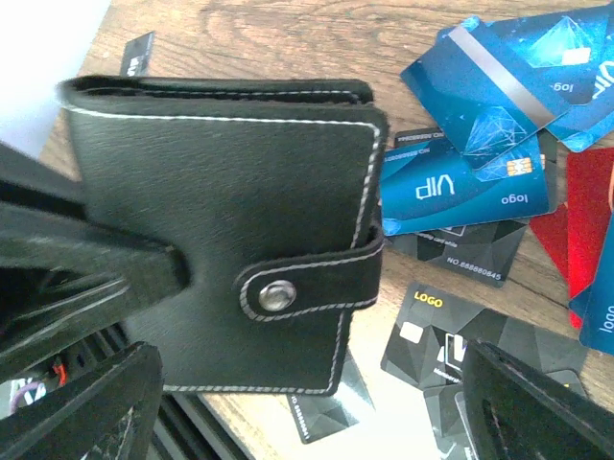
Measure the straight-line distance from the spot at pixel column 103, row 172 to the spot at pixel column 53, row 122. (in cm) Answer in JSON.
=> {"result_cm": 59.3}
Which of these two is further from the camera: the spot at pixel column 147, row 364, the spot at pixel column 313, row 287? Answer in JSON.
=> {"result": "spot at pixel column 313, row 287"}
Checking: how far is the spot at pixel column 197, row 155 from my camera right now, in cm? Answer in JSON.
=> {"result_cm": 8.6}
